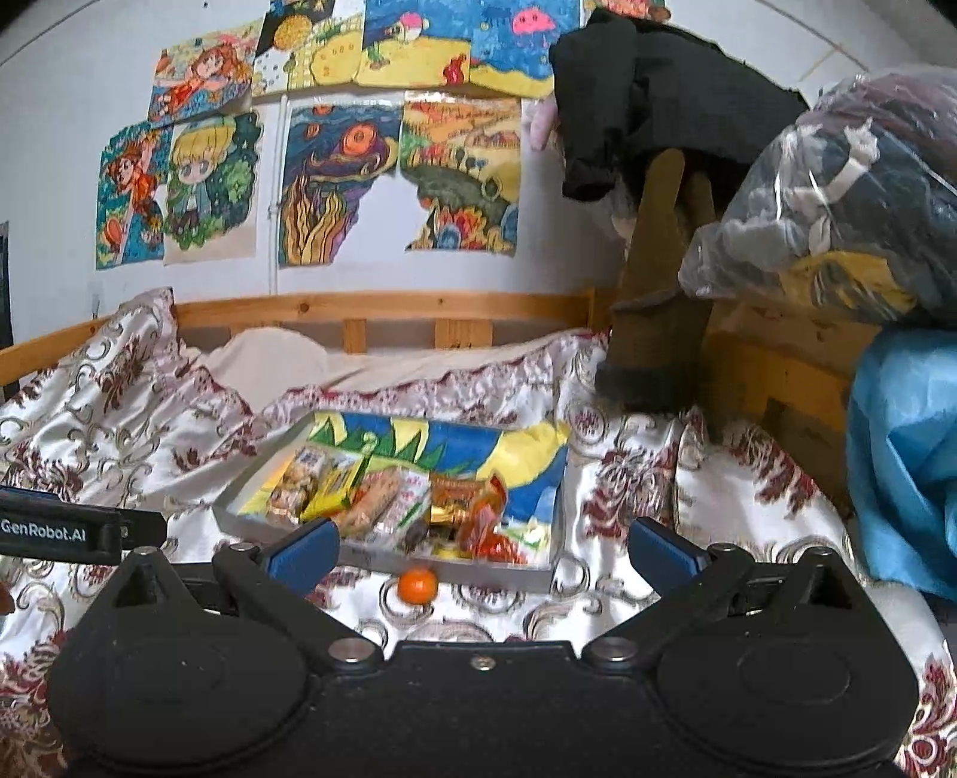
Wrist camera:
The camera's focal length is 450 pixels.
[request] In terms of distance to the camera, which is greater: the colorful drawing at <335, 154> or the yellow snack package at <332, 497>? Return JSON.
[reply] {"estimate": "colorful drawing"}
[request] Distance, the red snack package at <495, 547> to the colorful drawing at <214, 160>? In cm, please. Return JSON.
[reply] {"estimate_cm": 102.7}
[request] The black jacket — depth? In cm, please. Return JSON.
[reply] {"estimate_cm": 49.7}
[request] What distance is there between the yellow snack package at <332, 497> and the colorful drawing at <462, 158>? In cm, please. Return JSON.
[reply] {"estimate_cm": 78.1}
